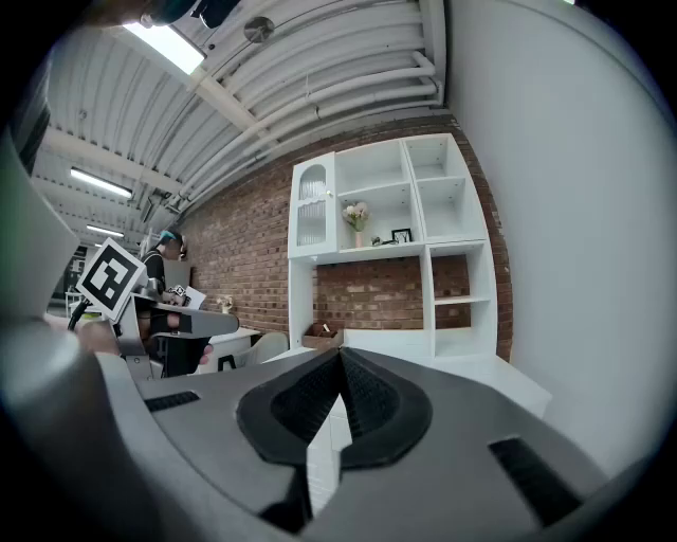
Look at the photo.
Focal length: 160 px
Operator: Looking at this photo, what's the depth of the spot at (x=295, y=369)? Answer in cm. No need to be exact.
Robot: 8
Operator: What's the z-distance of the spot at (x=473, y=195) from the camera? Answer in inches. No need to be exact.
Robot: 23
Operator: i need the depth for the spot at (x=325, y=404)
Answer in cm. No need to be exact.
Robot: 8
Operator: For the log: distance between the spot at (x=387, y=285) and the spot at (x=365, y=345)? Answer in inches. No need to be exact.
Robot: 16
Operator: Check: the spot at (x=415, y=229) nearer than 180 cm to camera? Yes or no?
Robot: yes
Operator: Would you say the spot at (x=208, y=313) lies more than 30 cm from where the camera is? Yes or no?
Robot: no
